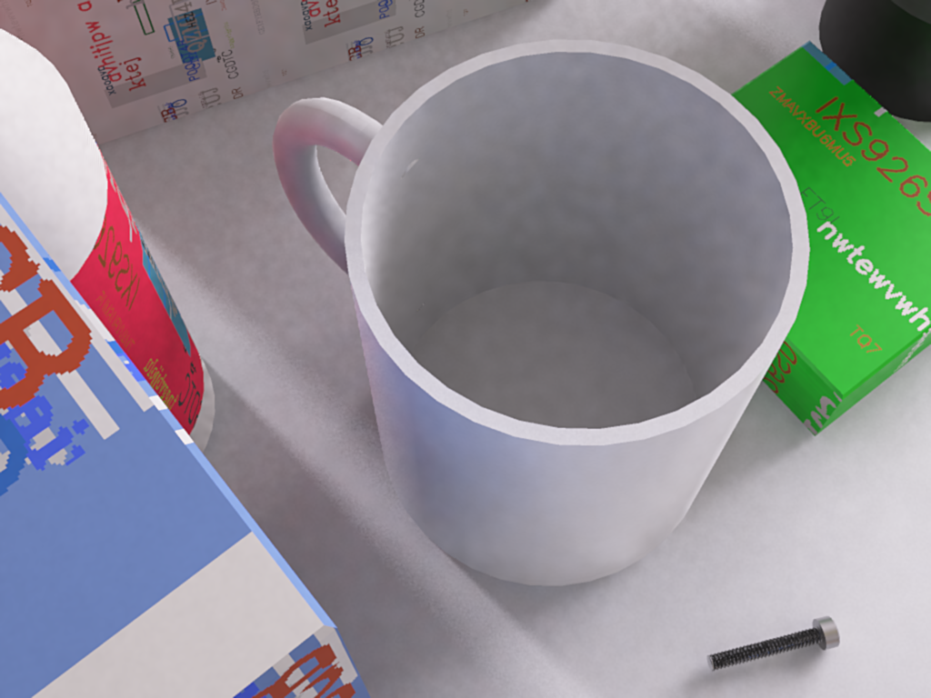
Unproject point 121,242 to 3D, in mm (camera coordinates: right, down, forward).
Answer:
(-66, -20, 236)

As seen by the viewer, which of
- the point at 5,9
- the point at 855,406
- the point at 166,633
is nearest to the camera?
the point at 166,633

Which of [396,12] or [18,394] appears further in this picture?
[396,12]

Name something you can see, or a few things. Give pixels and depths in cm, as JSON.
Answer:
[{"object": "bolt", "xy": [765, 648], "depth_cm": 29.3}]

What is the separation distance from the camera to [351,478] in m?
0.315

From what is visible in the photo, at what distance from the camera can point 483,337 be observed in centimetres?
32.7

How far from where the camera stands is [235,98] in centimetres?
36.2

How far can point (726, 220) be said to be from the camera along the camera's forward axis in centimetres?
26.2

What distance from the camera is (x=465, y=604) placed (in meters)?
0.302

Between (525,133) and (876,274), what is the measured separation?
0.336 ft

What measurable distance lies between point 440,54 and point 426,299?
9.5 centimetres

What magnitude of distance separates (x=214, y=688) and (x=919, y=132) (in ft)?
1.004

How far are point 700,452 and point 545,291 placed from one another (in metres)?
0.105

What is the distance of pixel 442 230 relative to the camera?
0.289 meters

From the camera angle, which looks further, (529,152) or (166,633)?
(529,152)

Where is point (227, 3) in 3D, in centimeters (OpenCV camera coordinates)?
(-6.3, -9.1, 32.6)

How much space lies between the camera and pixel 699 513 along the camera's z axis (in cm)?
31.1

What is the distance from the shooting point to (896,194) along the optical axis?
318 millimetres
